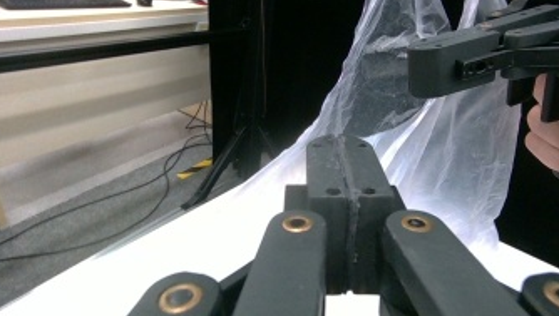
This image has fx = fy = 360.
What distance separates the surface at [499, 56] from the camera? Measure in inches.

Roughly 5.9 in.

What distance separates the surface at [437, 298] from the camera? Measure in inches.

Roughly 2.1 in.

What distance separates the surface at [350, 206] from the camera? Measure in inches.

Roughly 3.1 in.

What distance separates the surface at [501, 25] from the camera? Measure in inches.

Roughly 6.3 in.

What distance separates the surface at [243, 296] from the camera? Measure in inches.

Roughly 2.2 in.

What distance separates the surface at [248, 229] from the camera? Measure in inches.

Roughly 21.2 in.

